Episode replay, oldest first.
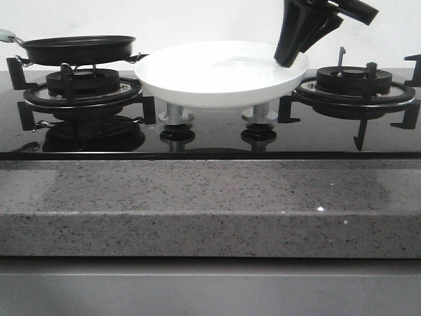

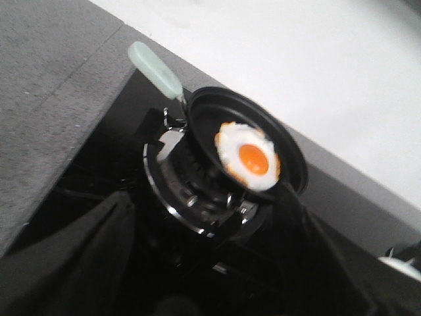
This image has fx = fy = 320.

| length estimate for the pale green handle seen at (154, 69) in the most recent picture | 2.6 inches |
